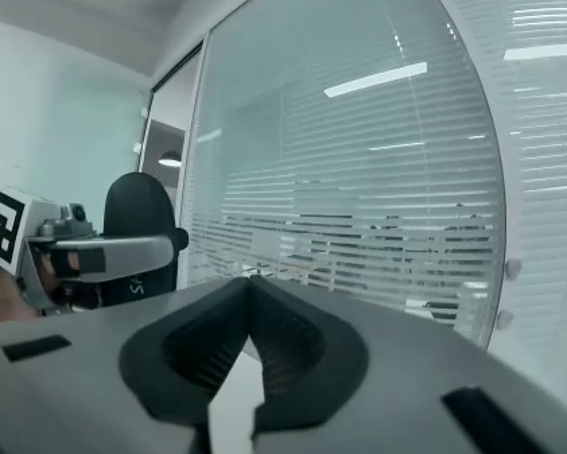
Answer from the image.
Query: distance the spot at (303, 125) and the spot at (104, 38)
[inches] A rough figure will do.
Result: 80 inches.
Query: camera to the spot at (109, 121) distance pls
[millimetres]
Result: 1076 millimetres.
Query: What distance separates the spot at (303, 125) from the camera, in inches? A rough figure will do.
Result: 21 inches.
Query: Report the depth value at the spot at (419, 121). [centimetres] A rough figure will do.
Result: 39 centimetres.
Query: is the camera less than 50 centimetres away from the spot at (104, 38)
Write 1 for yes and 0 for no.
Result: 0
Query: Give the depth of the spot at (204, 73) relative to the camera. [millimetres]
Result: 815 millimetres.
